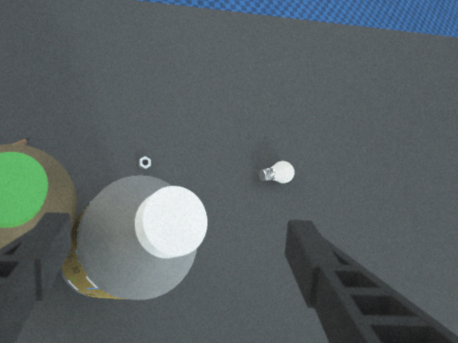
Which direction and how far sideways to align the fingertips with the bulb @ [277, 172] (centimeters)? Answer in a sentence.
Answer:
It's 9.1 centimeters right.
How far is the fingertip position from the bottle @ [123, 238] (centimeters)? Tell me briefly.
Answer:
7.2 centimeters in a straight line.
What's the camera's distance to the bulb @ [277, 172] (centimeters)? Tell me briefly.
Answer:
Maybe 39.2 centimeters.
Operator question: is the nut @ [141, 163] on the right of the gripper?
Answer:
Nope.
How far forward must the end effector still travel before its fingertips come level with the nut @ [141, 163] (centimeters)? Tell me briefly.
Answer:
22.0 centimeters ahead.
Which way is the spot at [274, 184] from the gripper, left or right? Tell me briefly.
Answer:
Right, that's it.
